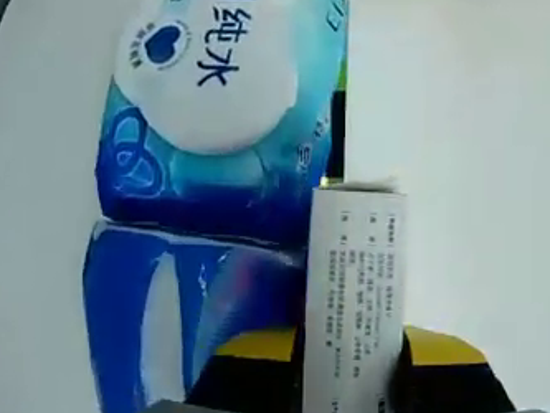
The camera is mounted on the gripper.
The spot at pixel (283, 332) is at a depth of ten centimetres.
The spot at pixel (384, 63) appears at a camera distance of seventeen centimetres.
Between the spot at pixel (162, 116) and the spot at pixel (509, 88), the object deeper in the scene is the spot at pixel (509, 88).
The spot at pixel (355, 238) has a depth from the camera of nine centimetres.
distance from the spot at pixel (283, 332) to the spot at pixel (355, 238) is roughly four centimetres
The spot at pixel (284, 139) has a depth from the camera of twelve centimetres.
The real-world distance between the spot at pixel (284, 139) and the spot at pixel (162, 116) is approximately four centimetres.
From the lens, the spot at pixel (251, 217) is about twelve centimetres away.
